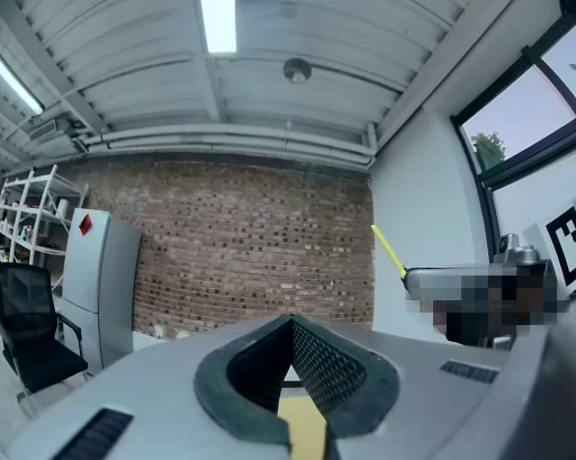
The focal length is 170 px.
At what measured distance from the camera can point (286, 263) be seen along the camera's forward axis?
1.663m

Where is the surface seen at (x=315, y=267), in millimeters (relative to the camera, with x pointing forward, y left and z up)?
(1694, -281, -380)

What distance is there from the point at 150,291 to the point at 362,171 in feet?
9.221

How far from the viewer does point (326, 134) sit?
185.3 cm

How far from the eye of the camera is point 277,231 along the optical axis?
172.3 cm

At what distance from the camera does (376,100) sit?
1335mm

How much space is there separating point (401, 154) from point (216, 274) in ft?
7.222

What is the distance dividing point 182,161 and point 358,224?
7.168 feet

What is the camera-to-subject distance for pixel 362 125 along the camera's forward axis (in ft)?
5.484

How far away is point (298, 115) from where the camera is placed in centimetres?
165.0

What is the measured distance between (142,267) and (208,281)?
0.768 m

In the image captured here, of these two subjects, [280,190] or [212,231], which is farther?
[280,190]

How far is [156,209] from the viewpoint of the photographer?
1589mm

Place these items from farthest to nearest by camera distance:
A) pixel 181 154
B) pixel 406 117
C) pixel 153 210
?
1. pixel 181 154
2. pixel 153 210
3. pixel 406 117

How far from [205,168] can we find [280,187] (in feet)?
2.934

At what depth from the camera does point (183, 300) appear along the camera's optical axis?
1.441 meters

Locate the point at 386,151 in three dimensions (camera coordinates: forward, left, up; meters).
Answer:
(1.697, -1.130, 0.914)

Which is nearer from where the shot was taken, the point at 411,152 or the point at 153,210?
the point at 411,152

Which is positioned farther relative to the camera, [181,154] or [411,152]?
[181,154]

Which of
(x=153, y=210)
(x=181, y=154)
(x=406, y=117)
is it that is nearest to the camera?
(x=406, y=117)

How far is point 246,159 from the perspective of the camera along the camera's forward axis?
1861 millimetres

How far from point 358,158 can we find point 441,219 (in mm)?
1063

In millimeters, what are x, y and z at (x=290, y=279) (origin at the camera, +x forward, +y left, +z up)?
(1635, -28, -490)
